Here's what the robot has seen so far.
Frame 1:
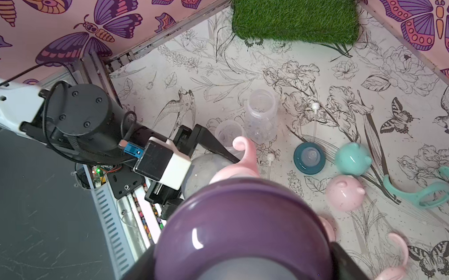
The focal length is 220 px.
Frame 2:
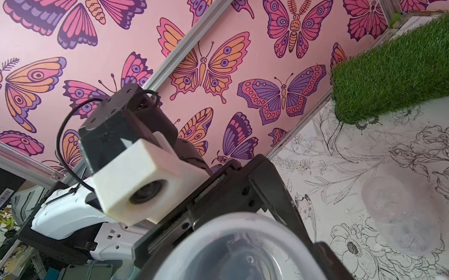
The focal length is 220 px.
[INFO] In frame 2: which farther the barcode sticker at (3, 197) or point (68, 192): the barcode sticker at (3, 197)
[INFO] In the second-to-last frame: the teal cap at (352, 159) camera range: 0.44 metres
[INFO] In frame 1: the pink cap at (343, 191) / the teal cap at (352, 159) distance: 0.07 metres
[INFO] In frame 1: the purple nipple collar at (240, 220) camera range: 0.07 metres
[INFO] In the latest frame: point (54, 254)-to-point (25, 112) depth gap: 0.19 metres
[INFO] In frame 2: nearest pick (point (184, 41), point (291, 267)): point (291, 267)
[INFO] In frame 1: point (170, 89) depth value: 0.61 metres
